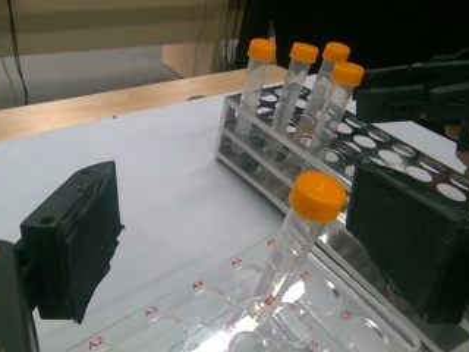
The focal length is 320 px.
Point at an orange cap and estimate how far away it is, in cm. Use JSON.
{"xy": [318, 195], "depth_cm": 12.6}
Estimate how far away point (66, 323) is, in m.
0.193
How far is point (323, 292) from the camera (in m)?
0.151
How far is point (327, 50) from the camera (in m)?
0.277
